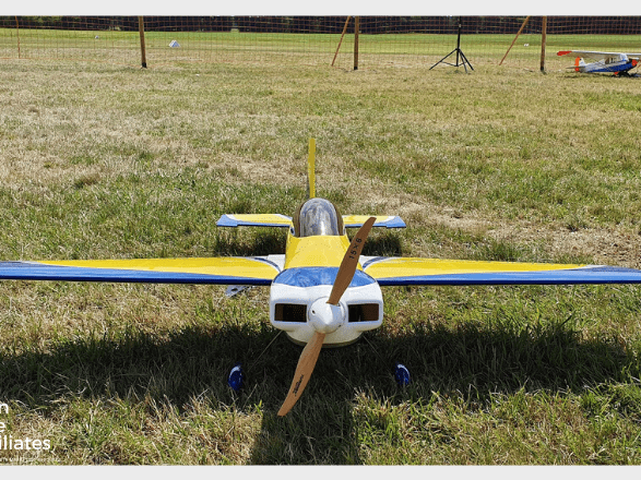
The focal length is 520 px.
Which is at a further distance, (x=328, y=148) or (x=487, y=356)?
(x=328, y=148)

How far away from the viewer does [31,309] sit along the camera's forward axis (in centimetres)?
450

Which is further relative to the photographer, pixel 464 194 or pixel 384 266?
pixel 464 194

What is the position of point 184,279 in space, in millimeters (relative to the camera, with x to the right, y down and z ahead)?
(-993, 290, 3717)

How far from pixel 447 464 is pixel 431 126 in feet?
33.7

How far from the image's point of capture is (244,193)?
7.38 meters

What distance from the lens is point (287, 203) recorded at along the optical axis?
23.5ft

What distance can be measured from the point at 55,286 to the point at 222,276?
2069 millimetres

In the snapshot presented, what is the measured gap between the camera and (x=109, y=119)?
12.4m

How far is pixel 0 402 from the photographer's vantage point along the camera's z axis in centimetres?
342

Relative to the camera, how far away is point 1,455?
10.0ft

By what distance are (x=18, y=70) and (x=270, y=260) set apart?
2311 centimetres

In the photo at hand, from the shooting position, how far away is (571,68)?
101 ft

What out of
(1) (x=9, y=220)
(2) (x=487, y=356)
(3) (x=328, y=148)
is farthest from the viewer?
(3) (x=328, y=148)

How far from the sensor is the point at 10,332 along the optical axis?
415 cm

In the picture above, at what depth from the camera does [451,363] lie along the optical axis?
391cm

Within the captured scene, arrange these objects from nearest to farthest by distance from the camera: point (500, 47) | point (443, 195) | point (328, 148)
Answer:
point (443, 195), point (328, 148), point (500, 47)

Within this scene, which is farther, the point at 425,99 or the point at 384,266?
the point at 425,99

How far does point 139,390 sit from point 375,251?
3196 mm

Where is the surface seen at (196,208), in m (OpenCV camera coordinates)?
(-1.66, -0.41, 6.80)

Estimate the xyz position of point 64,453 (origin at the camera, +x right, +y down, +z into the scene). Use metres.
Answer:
(-1.55, 1.30, 3.09)

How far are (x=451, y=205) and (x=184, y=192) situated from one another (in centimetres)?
383

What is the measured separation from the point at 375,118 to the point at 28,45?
36.7 m
